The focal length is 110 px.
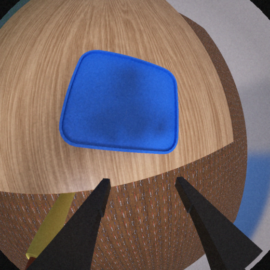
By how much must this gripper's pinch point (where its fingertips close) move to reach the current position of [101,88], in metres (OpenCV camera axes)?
(-0.072, -0.137, 0.084)

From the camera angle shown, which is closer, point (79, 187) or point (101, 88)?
point (79, 187)

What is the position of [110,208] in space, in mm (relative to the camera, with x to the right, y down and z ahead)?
(-253, 750, 932)

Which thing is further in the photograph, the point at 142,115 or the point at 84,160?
the point at 142,115

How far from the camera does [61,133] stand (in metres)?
0.152

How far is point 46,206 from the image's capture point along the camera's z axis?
702 mm

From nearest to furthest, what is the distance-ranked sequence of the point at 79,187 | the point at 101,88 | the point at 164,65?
the point at 79,187 < the point at 101,88 < the point at 164,65

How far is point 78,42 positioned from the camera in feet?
0.578

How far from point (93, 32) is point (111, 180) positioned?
1.190 feet

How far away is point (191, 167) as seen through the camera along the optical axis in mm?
1319

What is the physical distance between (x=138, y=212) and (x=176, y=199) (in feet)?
1.789

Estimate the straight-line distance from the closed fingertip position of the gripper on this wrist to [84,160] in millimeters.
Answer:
118

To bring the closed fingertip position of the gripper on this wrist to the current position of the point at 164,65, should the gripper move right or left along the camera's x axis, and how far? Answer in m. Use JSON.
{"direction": "right", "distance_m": 0.072}

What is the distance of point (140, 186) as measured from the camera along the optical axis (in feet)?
3.471

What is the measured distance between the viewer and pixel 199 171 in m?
1.374

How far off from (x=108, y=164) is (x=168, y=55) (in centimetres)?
33.5

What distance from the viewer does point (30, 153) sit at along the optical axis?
13.5 cm

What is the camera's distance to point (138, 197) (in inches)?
41.02

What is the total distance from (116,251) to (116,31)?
6.523 ft

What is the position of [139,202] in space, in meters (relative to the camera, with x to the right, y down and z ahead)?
(0.044, 0.734, 1.039)

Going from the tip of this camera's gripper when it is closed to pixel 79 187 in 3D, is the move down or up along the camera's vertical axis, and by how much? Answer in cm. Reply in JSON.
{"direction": "down", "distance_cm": 4.3}

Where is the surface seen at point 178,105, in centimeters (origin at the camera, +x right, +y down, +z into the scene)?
(10.9, -7.3, 25.1)

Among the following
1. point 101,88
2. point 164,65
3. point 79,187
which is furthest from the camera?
point 164,65

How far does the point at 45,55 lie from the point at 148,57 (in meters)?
0.258

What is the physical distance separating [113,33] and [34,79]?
0.231m

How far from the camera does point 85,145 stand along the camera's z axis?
16.5 cm
